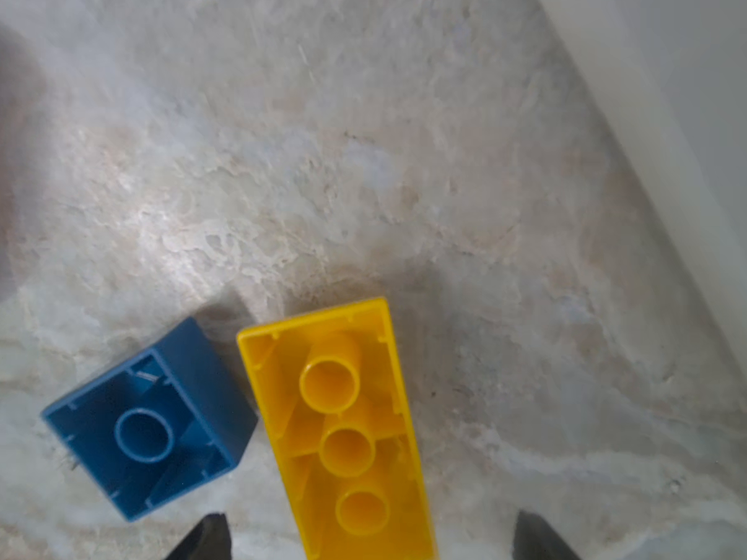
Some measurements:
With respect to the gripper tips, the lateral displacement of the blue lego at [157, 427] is 54 millimetres left.
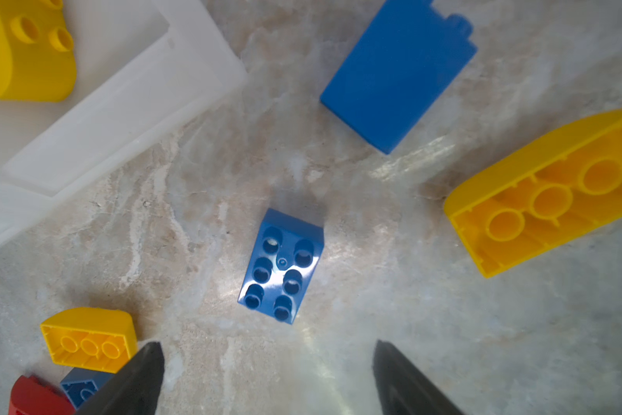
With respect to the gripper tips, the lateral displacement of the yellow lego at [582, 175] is 112 millimetres right.
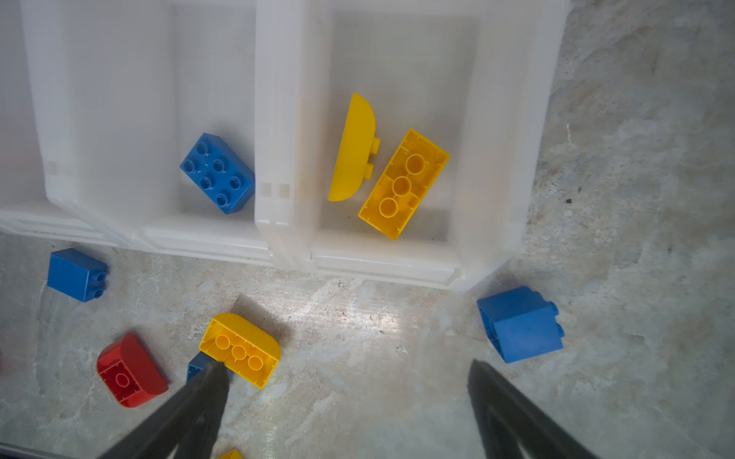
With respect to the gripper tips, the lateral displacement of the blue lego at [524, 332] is 117 millimetres right.
